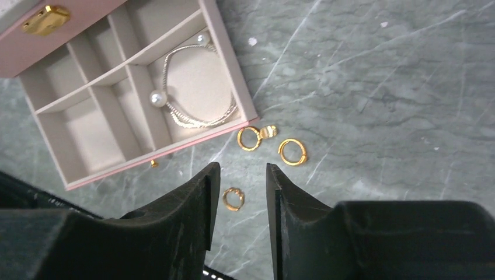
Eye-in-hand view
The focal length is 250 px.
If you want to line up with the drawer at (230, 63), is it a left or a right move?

Left.

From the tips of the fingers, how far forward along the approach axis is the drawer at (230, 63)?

Around 84 millimeters.

